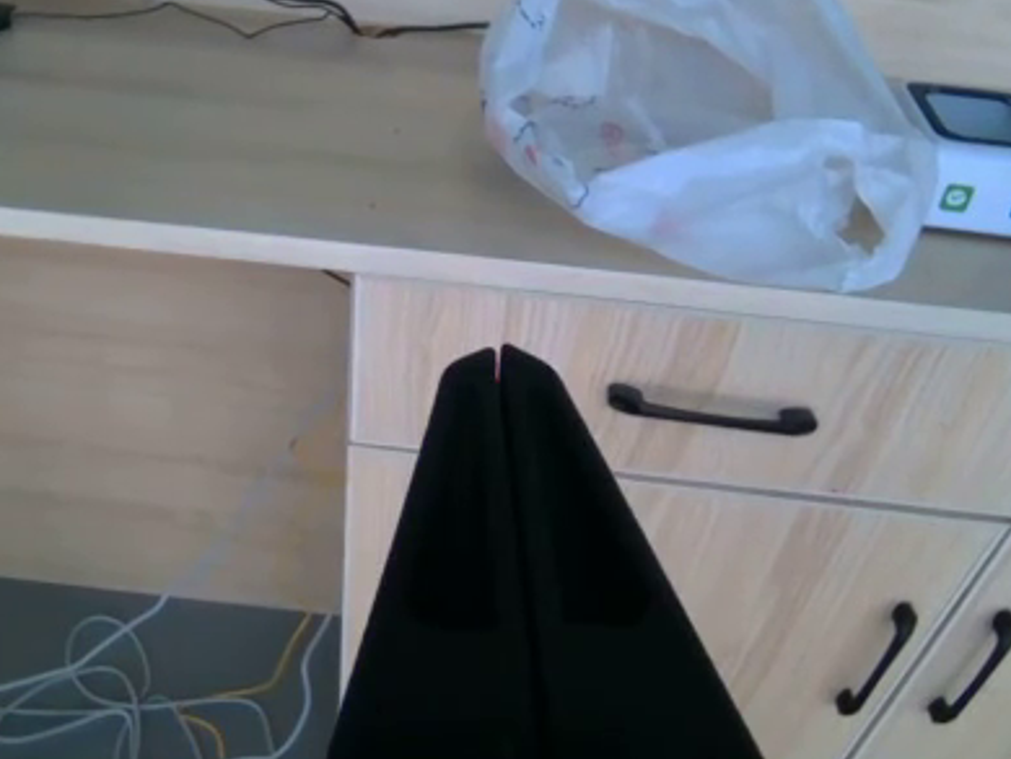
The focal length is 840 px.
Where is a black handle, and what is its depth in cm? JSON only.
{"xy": [848, 700], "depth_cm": 71.1}
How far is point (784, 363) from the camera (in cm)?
53.4
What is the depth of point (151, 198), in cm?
49.2
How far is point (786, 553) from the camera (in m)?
0.628
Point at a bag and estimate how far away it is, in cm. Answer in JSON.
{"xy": [693, 112], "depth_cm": 65.8}
